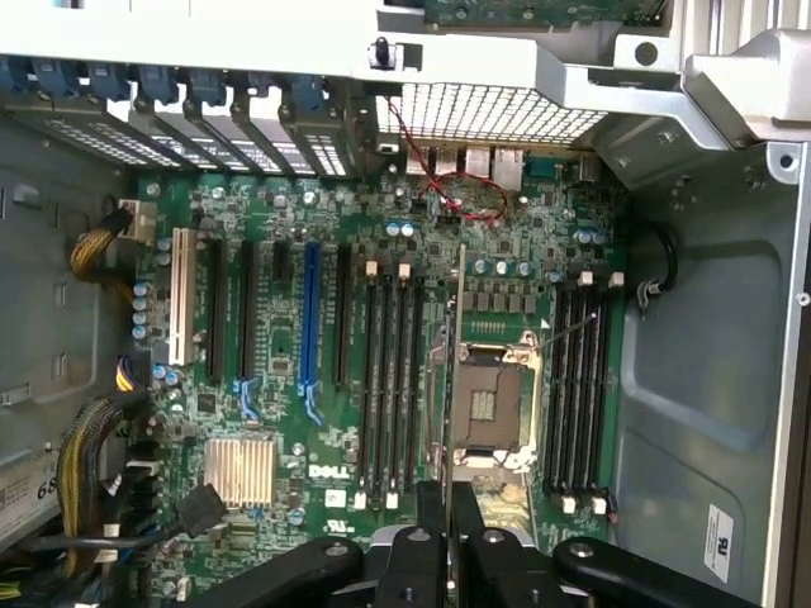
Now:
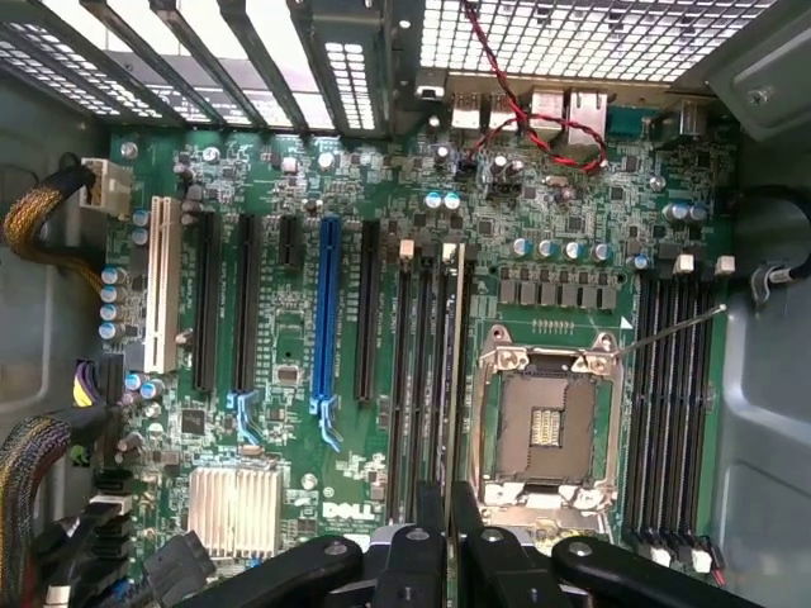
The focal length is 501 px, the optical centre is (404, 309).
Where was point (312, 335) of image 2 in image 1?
[299, 334]
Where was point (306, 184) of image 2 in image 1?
[293, 216]
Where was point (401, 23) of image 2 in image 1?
[361, 111]
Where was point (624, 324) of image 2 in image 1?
[543, 325]
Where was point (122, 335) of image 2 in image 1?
[149, 335]
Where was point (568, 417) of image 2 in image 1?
[500, 397]
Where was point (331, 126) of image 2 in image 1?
[312, 171]
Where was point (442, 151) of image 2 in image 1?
[399, 192]
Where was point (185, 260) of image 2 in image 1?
[199, 276]
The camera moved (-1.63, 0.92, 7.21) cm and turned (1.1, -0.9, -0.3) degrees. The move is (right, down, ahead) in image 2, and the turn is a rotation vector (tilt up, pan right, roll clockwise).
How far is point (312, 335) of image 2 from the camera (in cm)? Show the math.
Match in image 1: (299, 334)
Lens distortion: small
Without the rotation = (299, 334) rotated by (-1.1, 0.9, 0.3) degrees = (307, 343)
Shift in y = 343 - 335 = 8 px, too small to triangulate
Estimated depth ≈ 25.7 cm
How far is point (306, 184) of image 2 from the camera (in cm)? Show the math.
Match in image 1: (293, 216)
Lens distortion: small
Without the rotation = (293, 216) rotated by (-1.1, 0.9, 0.3) degrees = (302, 226)
Shift in y = 226 - 184 = 42 px
Pixels from centre = 226 - 309 = -83 px
Depth = (focal length * move down - pixels from centre * move ahead) / shift = (501 * 0.92 - (-83) * 7.21) / 42 = (460.92 - (-598.43)) / 42 = 1059.35 / 42 = 25.2 cm
